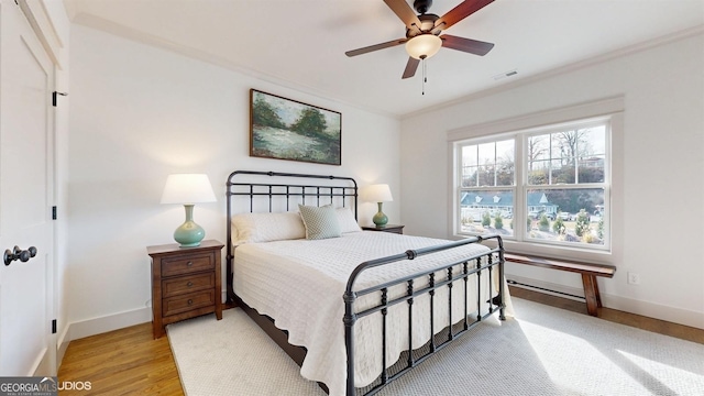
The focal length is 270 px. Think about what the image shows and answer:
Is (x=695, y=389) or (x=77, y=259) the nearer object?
(x=695, y=389)

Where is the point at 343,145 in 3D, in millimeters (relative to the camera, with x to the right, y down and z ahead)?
(-126, -798, 4086)

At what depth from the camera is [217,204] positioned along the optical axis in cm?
292

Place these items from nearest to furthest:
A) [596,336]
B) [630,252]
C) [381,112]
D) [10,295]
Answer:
[10,295] → [596,336] → [630,252] → [381,112]

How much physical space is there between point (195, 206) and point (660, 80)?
4.69 meters

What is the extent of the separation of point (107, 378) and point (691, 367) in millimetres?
3800

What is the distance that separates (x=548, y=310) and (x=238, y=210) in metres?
3.43

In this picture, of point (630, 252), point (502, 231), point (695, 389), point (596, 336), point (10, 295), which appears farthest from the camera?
point (502, 231)

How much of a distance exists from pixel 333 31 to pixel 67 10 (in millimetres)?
2049

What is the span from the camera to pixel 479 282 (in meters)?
2.15

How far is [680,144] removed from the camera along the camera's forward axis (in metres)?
2.43

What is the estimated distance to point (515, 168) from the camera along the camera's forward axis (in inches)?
141

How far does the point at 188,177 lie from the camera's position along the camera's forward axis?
7.79 ft

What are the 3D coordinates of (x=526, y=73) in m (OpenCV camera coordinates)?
(2.06, -1.47, 3.16)

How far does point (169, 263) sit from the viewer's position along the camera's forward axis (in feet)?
7.30

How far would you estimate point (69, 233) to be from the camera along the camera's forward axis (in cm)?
218

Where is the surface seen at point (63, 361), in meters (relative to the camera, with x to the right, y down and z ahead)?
(-2.02, 1.14, 1.87)

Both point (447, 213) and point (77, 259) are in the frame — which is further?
point (447, 213)

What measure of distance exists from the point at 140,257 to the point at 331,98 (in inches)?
116

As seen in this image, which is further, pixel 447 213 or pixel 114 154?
pixel 447 213

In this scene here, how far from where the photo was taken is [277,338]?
1.94 m

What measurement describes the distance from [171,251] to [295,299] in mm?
1303

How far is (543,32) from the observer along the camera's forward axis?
2373 mm
